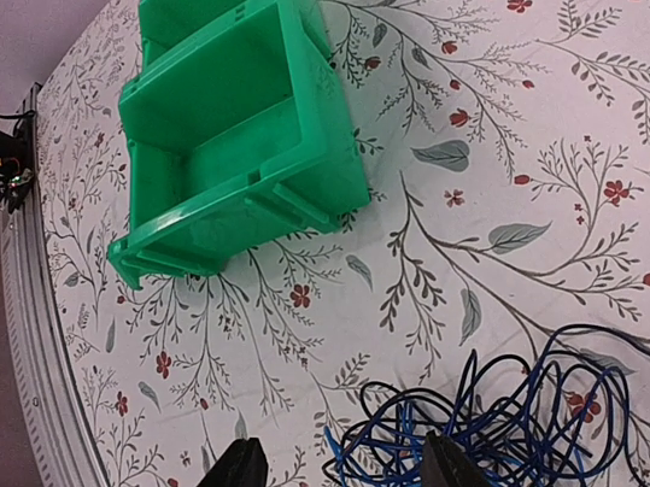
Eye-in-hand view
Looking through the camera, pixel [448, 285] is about 7.8 inches away.
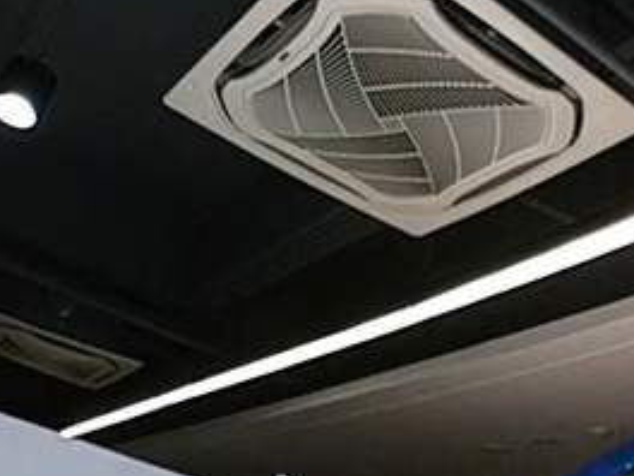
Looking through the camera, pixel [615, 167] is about 102.1 inches away.
